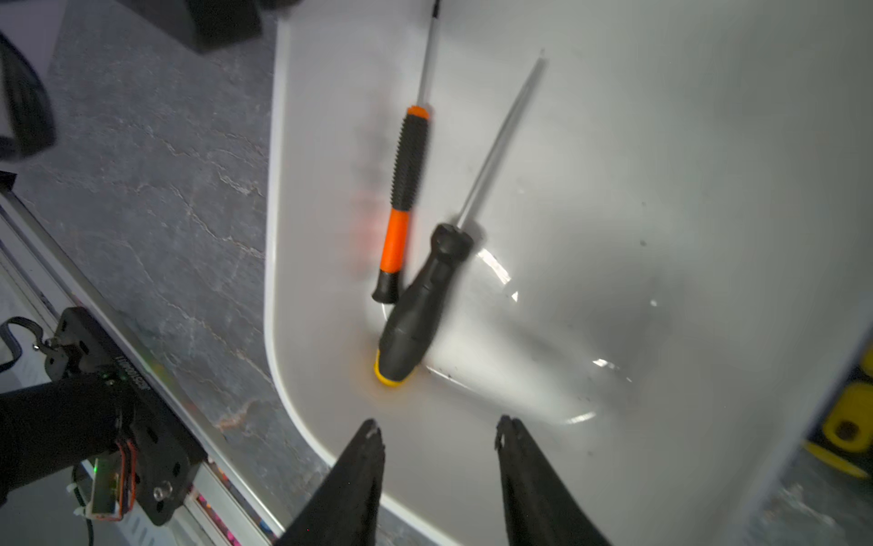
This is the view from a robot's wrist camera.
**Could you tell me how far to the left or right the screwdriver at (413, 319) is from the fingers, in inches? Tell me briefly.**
Taken left-right from the claw, the screwdriver at (413, 319) is located 0.5in left.

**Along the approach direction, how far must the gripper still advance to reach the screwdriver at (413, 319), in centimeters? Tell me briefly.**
The along-axis distance from the fingertips to the screwdriver at (413, 319) works out to 5.9cm.

